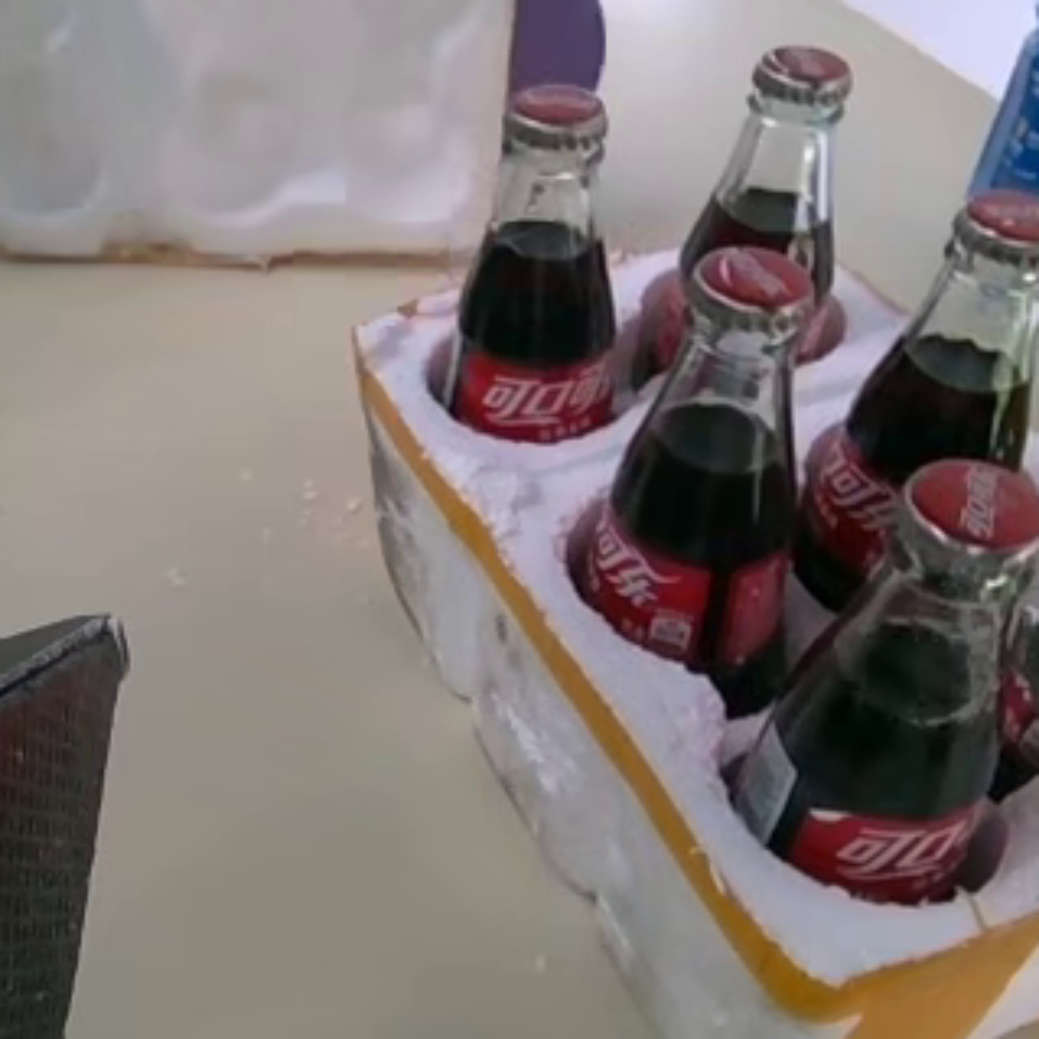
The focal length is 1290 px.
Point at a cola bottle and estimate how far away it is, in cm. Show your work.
Position in the image: (864, 780)
Endpoints: (815, 877), (1038, 498)
Size in the image = sqrt((1038 - 815)^2 + (877 - 498)^2) = 440 px
Actual size ≈ 9.4 cm
Depth = focal length * actual size / size in the image = 1290 * 9.4 / 440 = 27.6 cm
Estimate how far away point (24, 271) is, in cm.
62.7
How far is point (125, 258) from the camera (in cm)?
63.3
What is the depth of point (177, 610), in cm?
47.0
